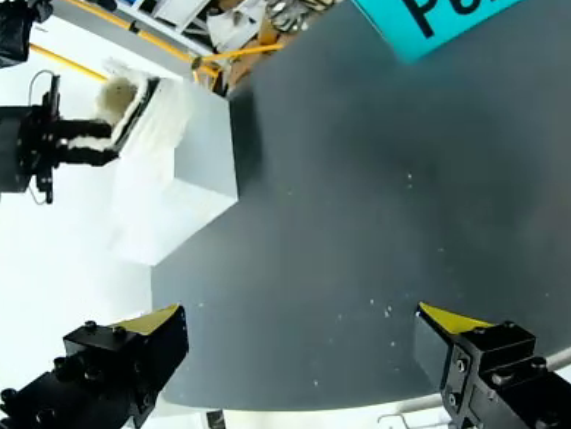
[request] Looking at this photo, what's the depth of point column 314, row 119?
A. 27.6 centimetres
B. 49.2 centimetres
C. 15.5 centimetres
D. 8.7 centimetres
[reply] B
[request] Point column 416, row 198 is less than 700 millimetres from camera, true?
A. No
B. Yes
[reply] B
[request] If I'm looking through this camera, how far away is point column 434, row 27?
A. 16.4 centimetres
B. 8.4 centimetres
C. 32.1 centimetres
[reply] C
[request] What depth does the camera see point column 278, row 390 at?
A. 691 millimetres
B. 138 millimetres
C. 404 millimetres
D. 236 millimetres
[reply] C
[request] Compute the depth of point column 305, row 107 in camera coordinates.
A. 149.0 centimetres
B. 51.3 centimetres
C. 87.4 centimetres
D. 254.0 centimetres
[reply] B
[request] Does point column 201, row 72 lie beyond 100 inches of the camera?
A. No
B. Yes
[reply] A
